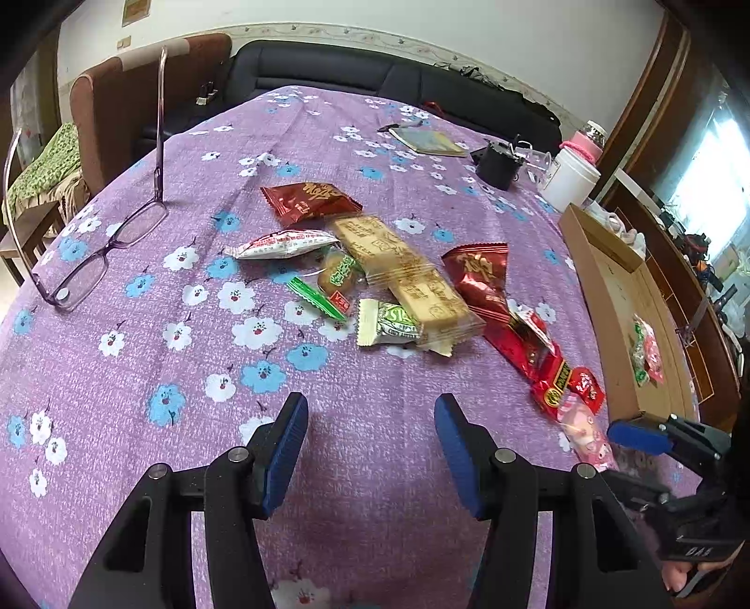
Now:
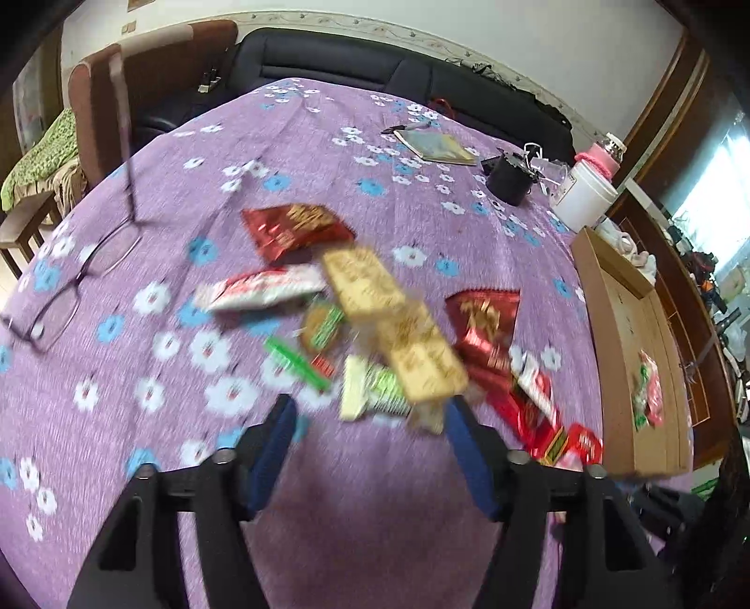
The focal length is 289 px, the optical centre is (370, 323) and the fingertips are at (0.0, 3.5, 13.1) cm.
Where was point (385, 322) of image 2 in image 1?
[392, 263]
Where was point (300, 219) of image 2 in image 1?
[313, 192]
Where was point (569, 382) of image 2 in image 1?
[566, 335]
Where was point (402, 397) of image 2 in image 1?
[411, 325]
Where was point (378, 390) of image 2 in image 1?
[390, 321]
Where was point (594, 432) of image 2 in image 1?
[596, 379]
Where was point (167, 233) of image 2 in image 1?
[191, 210]
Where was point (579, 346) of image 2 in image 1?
[572, 306]
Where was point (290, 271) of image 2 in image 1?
[307, 231]
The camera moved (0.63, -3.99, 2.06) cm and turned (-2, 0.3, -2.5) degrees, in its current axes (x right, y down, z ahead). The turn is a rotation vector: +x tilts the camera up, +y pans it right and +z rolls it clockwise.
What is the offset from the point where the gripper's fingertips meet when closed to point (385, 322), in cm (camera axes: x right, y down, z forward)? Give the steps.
In image 1: (392, 263)
Lens distortion: small
With the camera's turn undone = (392, 263) rotated by (2, -0.3, 2.5) degrees = (393, 253)
Parallax in y = 253 − 322 = -69 px
Pixels from centre = 253 − 323 = -70 px
Depth = (focal length × move down − pixels from centre × move ahead) / parallax = (289 × (-3.99) − (-70) × 2.06) / (-69) = (-1153.11 − (-144.2)) / (-69) = -1008.91 / (-69) = 14.6 cm
Right of the camera = (x − centre x) × depth / focal length = (385 − 370) × 14.6 / 289 = 0.8 cm
Down from the camera = (y − centre y) × depth / focal length = (322 − 323) × 14.6 / 289 = -0.1 cm
Offset = (right, down, depth) − fingertips = (0.8, -0.1, 14.6) − (0.0, 3.5, 13.1) = (0.8, -3.6, 1.5) cm
Between the fingers? no
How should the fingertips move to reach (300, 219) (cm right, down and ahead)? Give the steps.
In image 1: (313, 192)
Lens distortion: too large to triangulate
Depth ≈ 18.0 cm
Right of the camera ≈ -4.7 cm
Down from the camera ≈ -7.0 cm
Offset = (right, down, depth) − fingertips = (-4.7, -7.0, 18.0) − (0.0, 3.5, 13.1) = (-4.7, -10.5, 4.9) cm
Between the fingers? no
